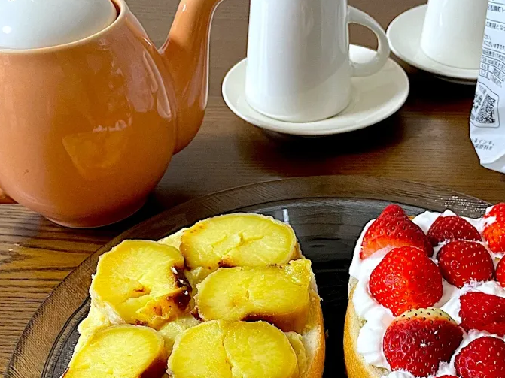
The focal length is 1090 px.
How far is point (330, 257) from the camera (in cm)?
57.5
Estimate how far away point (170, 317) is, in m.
0.505
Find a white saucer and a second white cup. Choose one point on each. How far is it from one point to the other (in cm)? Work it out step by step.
White saucer: pixel (350, 118), depth ≈ 65.8 cm
Second white cup: pixel (304, 40), depth ≈ 61.9 cm
Offset across the image ≈ 4.6 cm
Depth offset = 65.8 - 61.9 = 3.9 cm
Distance = √(offset across the image² + depth offset²) = √(4.6² + 3.9²) = 6.0 cm
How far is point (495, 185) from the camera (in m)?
0.639
